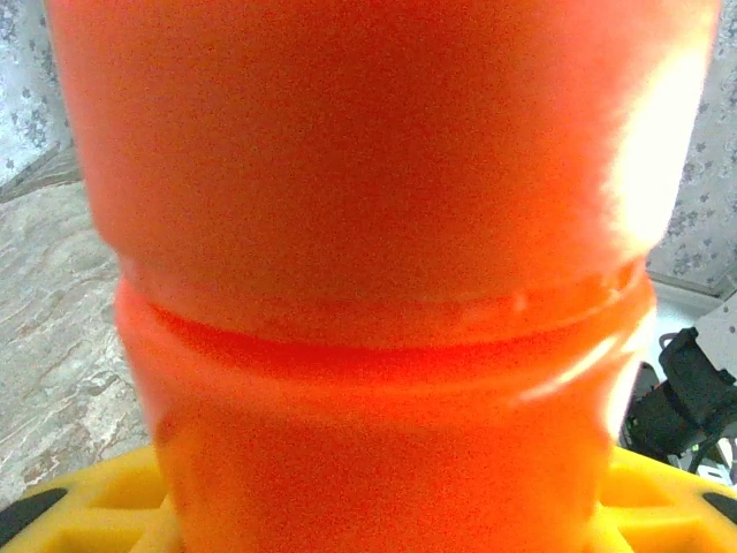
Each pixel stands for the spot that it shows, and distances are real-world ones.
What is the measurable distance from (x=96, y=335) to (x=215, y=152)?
18.06 inches

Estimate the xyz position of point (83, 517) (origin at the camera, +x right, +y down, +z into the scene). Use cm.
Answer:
(-3.7, 3.0, 5.7)

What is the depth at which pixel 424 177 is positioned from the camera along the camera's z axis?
40 mm

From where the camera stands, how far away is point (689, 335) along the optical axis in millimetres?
425

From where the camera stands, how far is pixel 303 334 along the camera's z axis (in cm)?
4.7

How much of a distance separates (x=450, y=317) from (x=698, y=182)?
2.468ft

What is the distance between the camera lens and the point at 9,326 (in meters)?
0.407

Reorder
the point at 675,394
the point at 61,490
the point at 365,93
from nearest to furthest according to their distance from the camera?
the point at 365,93 → the point at 61,490 → the point at 675,394

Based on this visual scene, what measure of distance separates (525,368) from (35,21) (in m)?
0.697

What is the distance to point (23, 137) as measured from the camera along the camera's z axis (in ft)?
1.790

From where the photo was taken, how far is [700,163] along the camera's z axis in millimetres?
613

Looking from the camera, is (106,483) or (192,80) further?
(106,483)

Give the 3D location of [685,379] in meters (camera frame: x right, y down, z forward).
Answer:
(0.300, 0.098, 0.430)

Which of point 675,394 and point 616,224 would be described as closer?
point 616,224

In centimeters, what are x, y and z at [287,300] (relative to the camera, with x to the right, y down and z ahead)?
(-0.9, 0.2, 4.6)

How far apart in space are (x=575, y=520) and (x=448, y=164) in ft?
0.160

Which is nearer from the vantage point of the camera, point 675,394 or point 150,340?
point 150,340

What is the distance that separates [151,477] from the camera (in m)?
0.069

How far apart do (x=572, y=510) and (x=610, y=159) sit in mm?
43

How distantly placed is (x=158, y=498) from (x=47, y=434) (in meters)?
0.371

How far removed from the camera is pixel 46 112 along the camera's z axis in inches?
22.57

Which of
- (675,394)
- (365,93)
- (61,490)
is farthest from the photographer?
(675,394)

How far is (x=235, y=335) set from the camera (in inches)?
1.93
